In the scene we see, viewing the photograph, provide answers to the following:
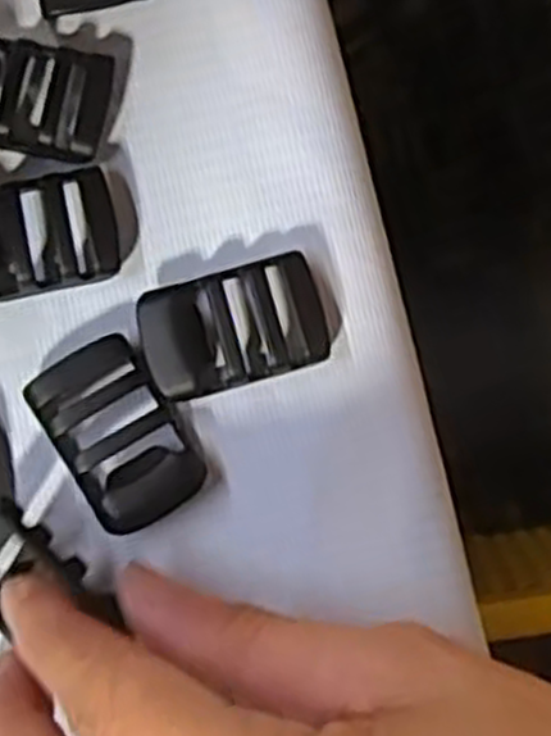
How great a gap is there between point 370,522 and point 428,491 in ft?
0.045

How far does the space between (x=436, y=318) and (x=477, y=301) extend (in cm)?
1.8

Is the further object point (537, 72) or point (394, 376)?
point (537, 72)

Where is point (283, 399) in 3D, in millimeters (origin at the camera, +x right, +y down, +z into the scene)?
(2, 7, 221)

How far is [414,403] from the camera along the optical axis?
22.3 centimetres

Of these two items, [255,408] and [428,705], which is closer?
[428,705]

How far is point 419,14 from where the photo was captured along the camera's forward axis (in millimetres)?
400

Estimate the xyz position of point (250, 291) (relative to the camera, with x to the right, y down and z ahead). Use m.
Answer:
(-0.005, -0.017, 0.221)

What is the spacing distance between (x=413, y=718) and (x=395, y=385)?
7.9cm

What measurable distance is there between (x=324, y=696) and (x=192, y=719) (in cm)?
2.7

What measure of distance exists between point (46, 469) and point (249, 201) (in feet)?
0.241

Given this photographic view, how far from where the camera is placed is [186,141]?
22.8 centimetres

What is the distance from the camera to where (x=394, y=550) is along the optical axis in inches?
8.49

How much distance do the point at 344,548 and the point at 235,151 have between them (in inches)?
3.55

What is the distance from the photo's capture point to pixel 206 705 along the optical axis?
163mm

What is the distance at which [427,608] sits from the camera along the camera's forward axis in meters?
0.211

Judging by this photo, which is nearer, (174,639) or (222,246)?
(174,639)

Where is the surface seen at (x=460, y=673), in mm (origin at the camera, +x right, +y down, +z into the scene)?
(31, 51, 175)

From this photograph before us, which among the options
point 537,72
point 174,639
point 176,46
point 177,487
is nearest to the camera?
point 174,639

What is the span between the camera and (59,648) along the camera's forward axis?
18.0 cm

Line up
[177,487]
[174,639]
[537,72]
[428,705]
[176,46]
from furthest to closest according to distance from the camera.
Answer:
[537,72] → [176,46] → [177,487] → [174,639] → [428,705]

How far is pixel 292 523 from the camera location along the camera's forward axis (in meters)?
0.218

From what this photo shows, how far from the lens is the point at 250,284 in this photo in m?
0.221
